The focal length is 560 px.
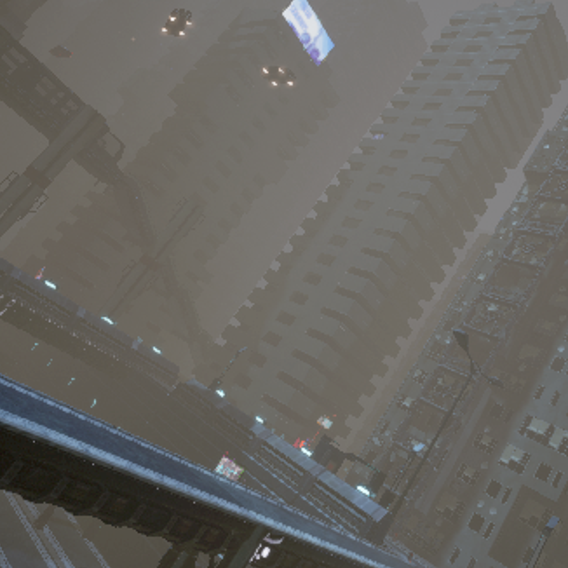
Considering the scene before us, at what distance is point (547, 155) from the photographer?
56.6 metres

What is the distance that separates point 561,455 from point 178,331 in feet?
169

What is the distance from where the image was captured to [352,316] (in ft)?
210

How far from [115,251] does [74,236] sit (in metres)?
6.26

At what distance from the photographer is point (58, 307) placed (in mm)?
50412

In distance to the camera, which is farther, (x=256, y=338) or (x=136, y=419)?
(x=256, y=338)

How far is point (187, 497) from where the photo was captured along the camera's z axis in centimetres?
1735

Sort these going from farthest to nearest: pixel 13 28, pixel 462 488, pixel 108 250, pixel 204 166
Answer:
pixel 204 166
pixel 108 250
pixel 13 28
pixel 462 488

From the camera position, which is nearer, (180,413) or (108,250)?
(180,413)

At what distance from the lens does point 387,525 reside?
33740 millimetres

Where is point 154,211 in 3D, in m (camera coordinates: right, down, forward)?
(-17.02, -9.75, 81.01)

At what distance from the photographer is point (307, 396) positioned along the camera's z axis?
6461cm

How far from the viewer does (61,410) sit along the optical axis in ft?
61.1

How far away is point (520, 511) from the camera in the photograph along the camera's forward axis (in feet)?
137

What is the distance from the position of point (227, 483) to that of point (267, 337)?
46.3m

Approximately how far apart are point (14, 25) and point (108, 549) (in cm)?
5700

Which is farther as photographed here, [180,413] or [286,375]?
[286,375]

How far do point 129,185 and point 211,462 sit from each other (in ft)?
113

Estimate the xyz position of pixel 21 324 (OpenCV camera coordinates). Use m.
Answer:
(-20.73, 3.43, 50.01)

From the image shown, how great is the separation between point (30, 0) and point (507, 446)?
263 feet

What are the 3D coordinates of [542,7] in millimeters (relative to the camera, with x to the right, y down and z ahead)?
(36272, -38861, 73937)

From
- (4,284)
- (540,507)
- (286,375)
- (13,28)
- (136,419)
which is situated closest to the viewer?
(540,507)

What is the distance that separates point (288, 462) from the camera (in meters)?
39.4
